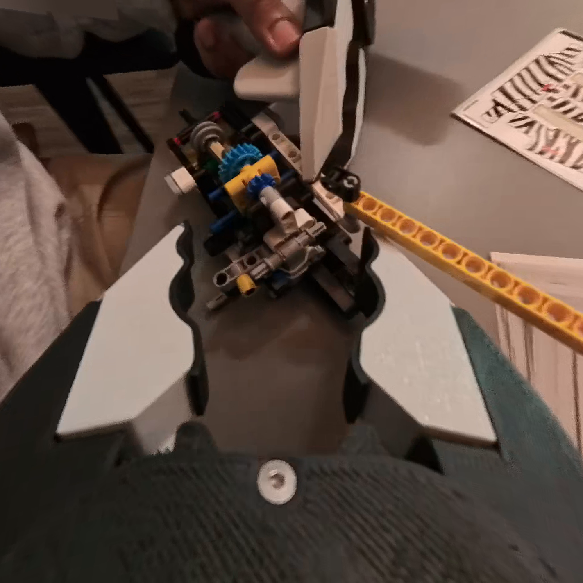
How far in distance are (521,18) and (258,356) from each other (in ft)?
0.949

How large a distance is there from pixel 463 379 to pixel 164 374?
63 mm

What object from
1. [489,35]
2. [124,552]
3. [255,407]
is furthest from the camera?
[489,35]

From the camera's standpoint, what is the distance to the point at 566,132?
0.605 ft

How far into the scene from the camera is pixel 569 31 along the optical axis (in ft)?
0.678

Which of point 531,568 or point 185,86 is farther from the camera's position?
point 185,86

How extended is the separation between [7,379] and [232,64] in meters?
0.212

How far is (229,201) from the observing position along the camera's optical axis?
0.158 meters

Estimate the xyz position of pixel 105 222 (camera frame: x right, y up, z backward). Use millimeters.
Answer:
(-150, 57, -255)

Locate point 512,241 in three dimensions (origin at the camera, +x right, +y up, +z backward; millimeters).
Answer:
(111, 27, -169)

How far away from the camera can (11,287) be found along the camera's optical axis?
6.63 inches

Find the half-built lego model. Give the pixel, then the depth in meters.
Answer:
[260,213], 0.137 meters

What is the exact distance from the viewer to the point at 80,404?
0.066 m

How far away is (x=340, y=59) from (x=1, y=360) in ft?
0.706

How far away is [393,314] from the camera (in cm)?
8.8

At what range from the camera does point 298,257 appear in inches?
5.74

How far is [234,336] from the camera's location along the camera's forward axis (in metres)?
0.172
